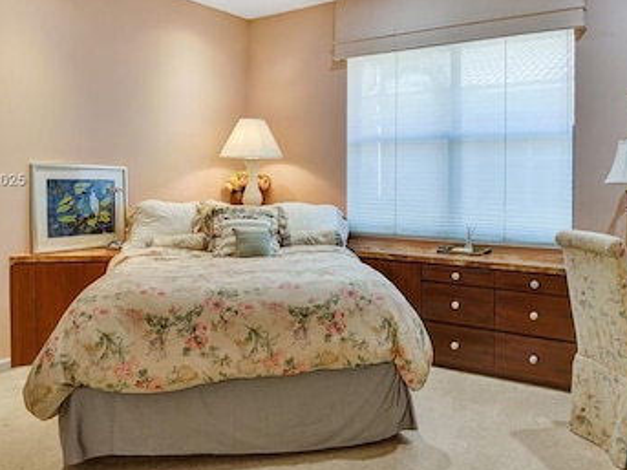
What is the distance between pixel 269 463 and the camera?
98.7 inches

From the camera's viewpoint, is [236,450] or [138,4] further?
[138,4]

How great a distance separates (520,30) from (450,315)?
1.90 metres

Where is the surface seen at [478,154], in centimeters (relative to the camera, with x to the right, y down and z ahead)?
(116, -57, 379)

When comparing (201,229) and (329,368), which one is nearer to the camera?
(329,368)

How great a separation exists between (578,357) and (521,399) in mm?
529

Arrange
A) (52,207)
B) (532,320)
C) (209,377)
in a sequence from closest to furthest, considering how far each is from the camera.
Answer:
(209,377) → (532,320) → (52,207)

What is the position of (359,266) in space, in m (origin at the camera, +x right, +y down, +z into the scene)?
(0.26, 0.16, 3.03)

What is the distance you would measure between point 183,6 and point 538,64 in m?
2.81

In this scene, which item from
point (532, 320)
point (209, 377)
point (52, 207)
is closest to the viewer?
point (209, 377)

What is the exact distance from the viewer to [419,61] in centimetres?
404

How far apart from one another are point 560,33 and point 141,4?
9.91 ft

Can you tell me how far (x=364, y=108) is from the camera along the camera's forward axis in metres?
4.39

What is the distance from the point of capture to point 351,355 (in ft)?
8.18

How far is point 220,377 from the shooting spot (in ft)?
8.00

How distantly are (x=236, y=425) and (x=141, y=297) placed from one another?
2.23 ft

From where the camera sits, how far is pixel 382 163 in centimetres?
432

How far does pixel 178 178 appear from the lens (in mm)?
4590

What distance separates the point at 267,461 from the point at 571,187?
2383mm

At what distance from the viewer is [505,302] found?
327cm

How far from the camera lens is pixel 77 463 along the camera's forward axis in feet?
8.32

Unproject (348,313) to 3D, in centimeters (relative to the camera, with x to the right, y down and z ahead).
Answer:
(16, 34, 251)
